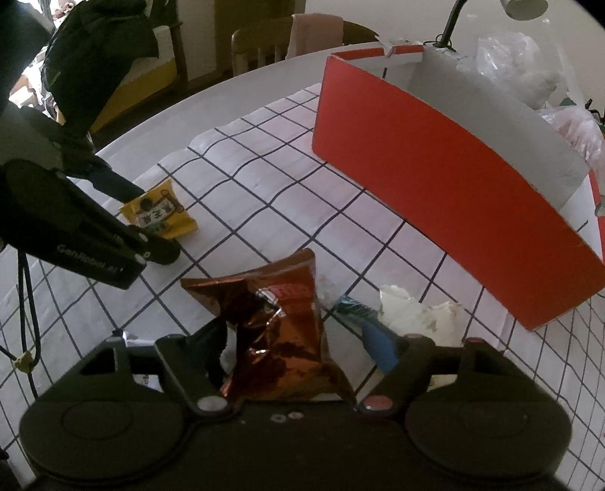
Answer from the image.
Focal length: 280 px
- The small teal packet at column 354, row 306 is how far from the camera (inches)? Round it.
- 7 inches.
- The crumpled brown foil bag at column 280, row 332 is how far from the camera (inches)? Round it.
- 5 inches.
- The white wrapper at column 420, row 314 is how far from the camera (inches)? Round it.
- 6 inches.
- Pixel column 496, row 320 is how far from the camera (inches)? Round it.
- 8 inches.
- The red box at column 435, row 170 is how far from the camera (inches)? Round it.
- 7 inches.
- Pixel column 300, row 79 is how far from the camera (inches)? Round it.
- 15 inches.
